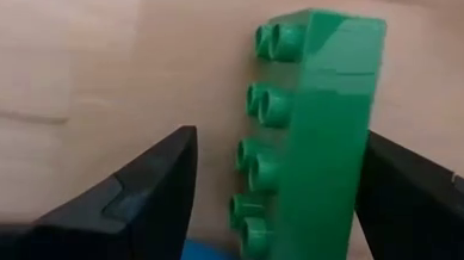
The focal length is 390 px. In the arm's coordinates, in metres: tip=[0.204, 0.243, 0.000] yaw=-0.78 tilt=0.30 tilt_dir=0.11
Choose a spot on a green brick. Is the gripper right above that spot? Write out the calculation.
Green brick: at (319, 142)
Spot straight below the gripper: (280, 144)
Offset right in the picture ≈ 0.003 m
Offset up in the picture ≈ 0.007 m
Picture right, in the arm's axes = (cos(yaw), sin(yaw)) = (cos(-0.78), sin(-0.78)) = (0.711, -0.703)
Picture up, in the arm's axes = (-sin(yaw), cos(yaw)) = (0.703, 0.711)
Move = offset right * picture right + offset up * picture up = 0.003 * (0.711, -0.703) + 0.007 * (0.703, 0.711) = (0.007, 0.003) m
New position = tip + move = (0.204, 0.243) + (0.007, 0.003) = (0.211, 0.246) m
Distance to move = sqrt(0.007^2 + 0.003^2) = 0.008 m
Lined up (within 0.02 m)? 0.008 < 0.02, so yes
